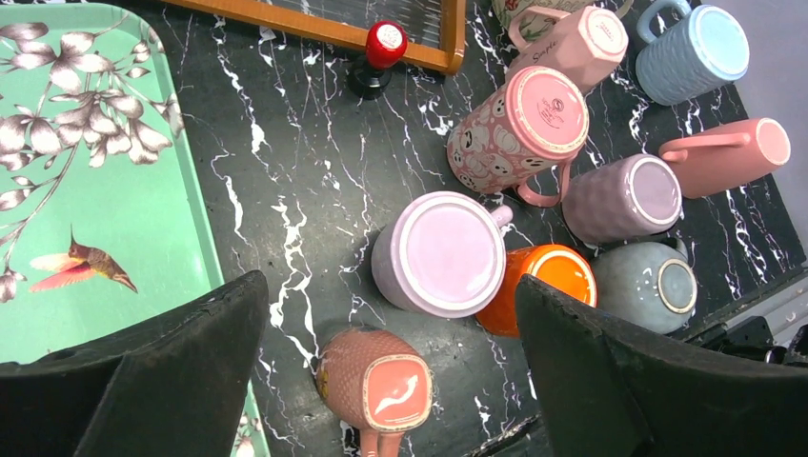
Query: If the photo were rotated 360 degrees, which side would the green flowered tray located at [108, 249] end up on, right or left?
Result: left
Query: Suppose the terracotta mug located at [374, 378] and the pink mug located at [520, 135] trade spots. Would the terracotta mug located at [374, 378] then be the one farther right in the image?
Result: yes
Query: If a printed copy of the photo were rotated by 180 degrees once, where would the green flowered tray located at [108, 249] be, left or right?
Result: right
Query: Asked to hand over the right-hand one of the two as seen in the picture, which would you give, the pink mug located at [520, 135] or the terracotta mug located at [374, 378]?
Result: the pink mug
